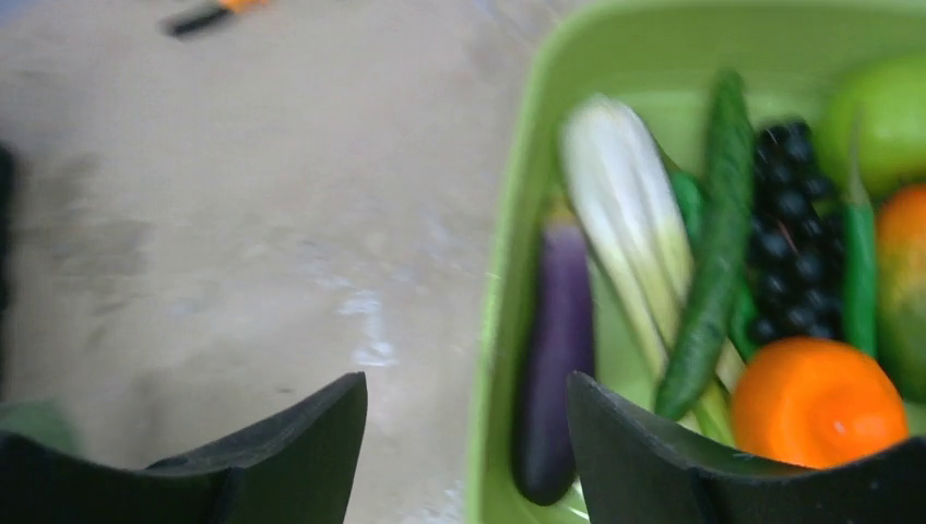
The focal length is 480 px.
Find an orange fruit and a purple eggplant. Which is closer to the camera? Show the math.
Orange fruit: at (820, 399), depth ≈ 23.0 cm
Purple eggplant: at (558, 349), depth ≈ 28.8 cm
Comparison: 23.0 < 28.8
Closer: orange fruit
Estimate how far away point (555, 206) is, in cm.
32.0
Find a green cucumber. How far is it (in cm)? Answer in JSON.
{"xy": [715, 252], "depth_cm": 26.7}
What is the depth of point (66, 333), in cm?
40.1
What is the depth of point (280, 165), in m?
0.385
